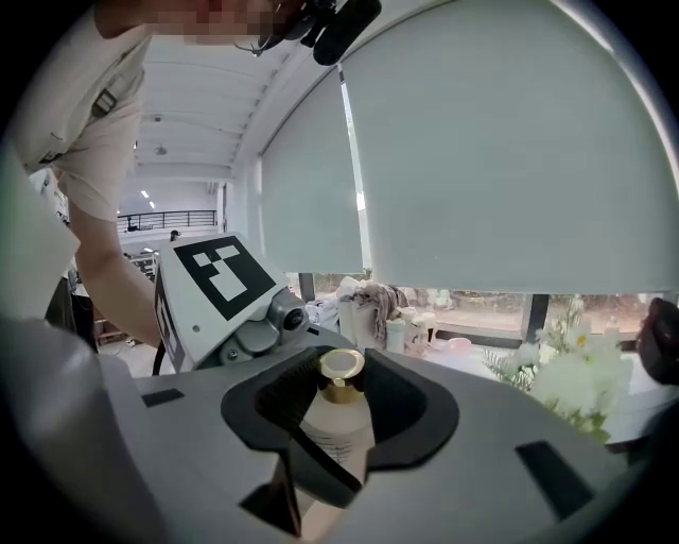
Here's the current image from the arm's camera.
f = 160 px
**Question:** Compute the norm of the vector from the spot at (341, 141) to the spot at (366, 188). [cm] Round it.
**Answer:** Around 44 centimetres

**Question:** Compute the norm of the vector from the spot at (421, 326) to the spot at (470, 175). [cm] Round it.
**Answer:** Around 66 centimetres

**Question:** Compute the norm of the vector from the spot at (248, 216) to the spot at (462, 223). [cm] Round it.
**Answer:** Around 240 centimetres

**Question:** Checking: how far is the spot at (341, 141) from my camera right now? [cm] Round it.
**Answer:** Around 93 centimetres

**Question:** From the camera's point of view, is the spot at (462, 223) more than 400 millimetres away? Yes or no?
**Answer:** Yes

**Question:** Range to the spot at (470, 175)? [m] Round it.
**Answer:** Around 0.49 metres

